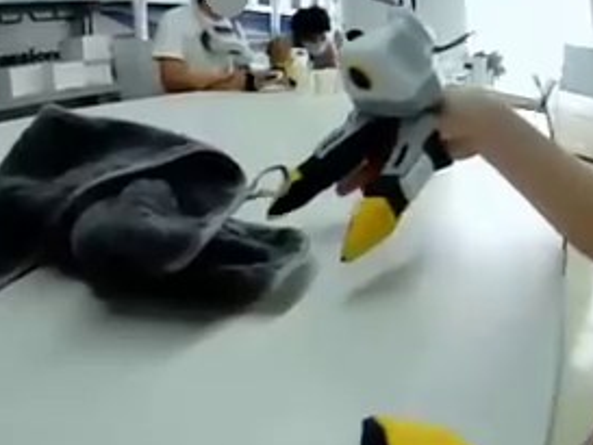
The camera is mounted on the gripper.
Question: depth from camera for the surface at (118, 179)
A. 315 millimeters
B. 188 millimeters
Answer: A. 315 millimeters

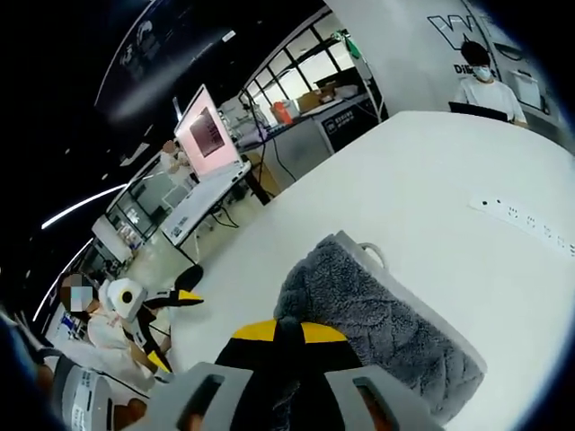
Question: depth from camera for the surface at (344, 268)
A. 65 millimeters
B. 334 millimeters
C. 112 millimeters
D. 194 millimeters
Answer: C. 112 millimeters

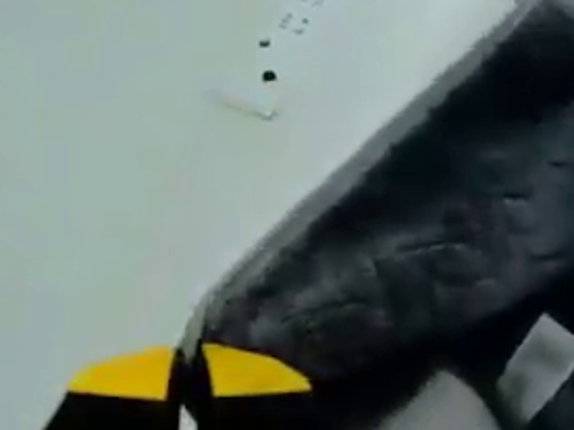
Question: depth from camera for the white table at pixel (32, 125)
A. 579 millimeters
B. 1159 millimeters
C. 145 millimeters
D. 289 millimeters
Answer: D. 289 millimeters

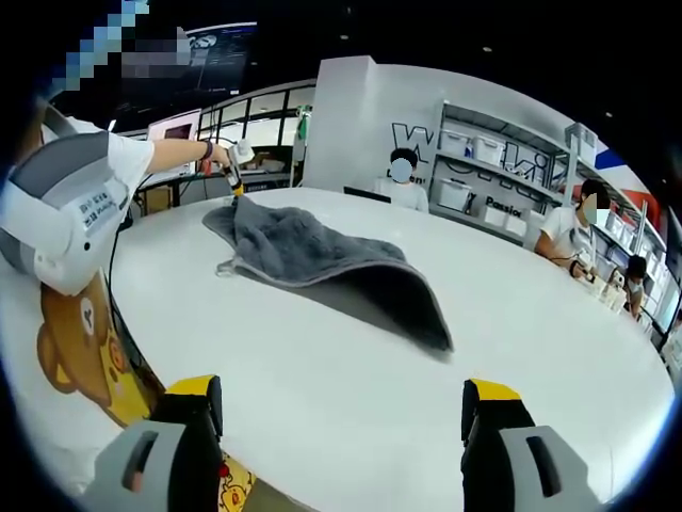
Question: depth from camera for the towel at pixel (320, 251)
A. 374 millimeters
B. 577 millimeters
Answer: A. 374 millimeters

